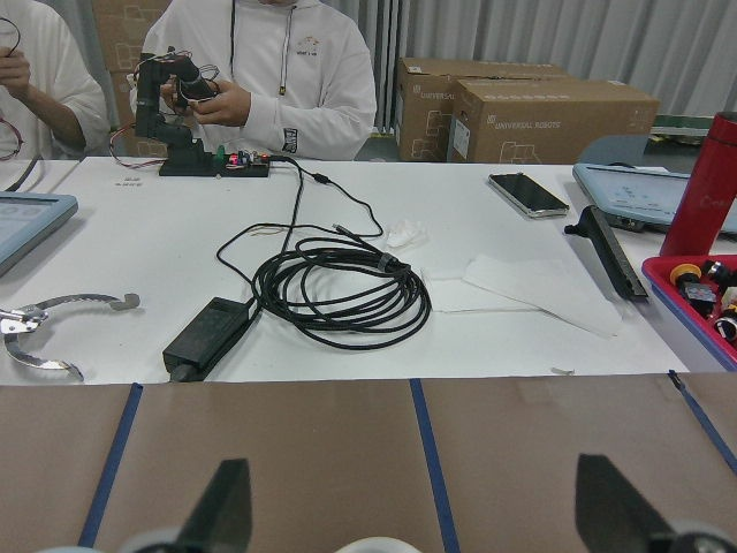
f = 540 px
Input: The point at column 101, row 40 vs the point at column 427, row 323, which is nearer the lens? Use a full sentence.
Output: Looking at the point at column 101, row 40 and the point at column 427, row 323, what sits nearer the lens is the point at column 427, row 323.
Input: Need depth of the point at column 153, row 30 from the camera. Answer in m. Roughly is fine. Use a full sentence.
Output: Measured from the camera, the point at column 153, row 30 is 1.3 metres away.
Input: Which is nearer in depth, the point at column 69, row 530 or the point at column 98, row 168? Use a full sentence.
Output: From the camera's viewpoint, the closer of the point at column 69, row 530 and the point at column 98, row 168 is the point at column 69, row 530.
Input: Is the point at column 304, row 91 in excess of 3 metres from the lens? Write 1 for yes and 0 for no.
Output: 0
Input: Measure how far the point at column 153, row 30 and the point at column 69, row 530 are from each other. Answer in m. Roughly is fine. Use a full sentence.
Output: From the point at column 153, row 30 to the point at column 69, row 530 it is 1.3 metres.
